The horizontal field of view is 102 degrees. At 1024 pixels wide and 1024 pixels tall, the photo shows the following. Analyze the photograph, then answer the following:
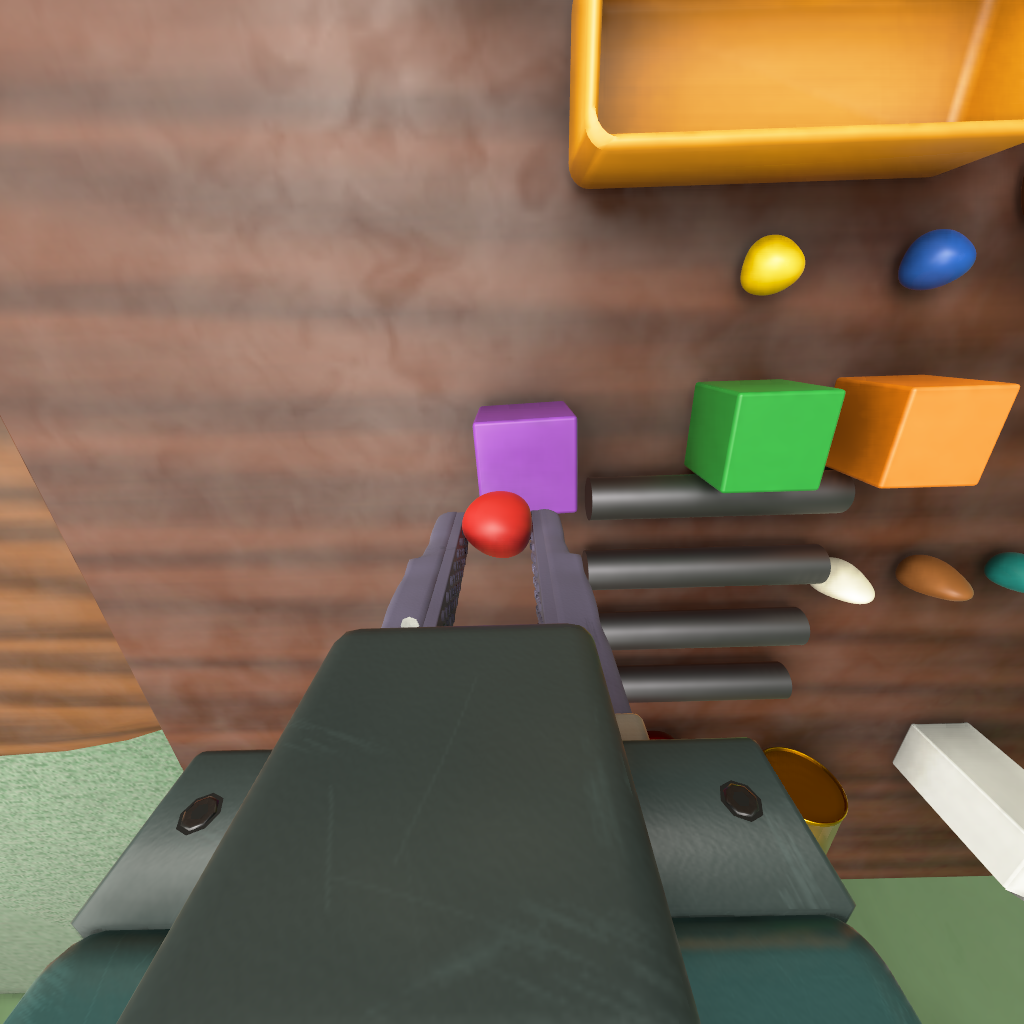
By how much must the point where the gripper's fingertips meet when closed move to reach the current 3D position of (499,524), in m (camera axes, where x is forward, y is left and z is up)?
(-0.027, -0.001, 0.003)

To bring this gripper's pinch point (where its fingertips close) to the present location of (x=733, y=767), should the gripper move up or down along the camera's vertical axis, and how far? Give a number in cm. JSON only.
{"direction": "down", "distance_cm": 2.7}

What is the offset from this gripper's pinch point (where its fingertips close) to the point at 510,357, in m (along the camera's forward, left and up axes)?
(0.060, -0.005, 0.093)

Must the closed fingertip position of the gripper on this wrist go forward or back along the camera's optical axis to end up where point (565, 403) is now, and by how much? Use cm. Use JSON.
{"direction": "forward", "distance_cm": 6.3}

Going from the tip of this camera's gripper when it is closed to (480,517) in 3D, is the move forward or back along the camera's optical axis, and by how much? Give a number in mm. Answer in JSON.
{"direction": "back", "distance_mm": 25}

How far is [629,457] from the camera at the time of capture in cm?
25.2

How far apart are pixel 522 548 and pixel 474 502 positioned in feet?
0.08

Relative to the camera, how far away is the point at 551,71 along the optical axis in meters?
0.18

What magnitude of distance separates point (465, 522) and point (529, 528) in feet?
0.08

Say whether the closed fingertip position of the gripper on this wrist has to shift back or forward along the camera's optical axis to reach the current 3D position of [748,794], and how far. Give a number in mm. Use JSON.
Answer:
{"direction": "back", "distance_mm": 117}

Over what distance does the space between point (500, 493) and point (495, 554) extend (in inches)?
0.88

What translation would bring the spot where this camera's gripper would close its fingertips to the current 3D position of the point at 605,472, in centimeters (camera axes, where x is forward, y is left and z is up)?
(8.7, -6.4, 3.2)

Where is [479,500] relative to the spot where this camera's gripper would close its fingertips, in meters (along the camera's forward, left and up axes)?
(-0.019, 0.006, 0.011)

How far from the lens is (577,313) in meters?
0.22

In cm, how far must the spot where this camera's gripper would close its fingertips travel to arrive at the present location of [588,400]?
11.2

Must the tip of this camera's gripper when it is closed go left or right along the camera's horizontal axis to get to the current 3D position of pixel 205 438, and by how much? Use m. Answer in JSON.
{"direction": "left", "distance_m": 0.178}

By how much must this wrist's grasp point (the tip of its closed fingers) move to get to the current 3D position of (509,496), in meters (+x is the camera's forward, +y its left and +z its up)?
(-0.019, -0.004, 0.013)

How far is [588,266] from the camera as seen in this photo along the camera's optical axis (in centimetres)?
21.2

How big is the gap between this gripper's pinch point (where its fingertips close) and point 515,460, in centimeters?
4.6

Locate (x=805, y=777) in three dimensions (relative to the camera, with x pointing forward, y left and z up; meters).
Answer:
(0.332, -0.237, -0.215)
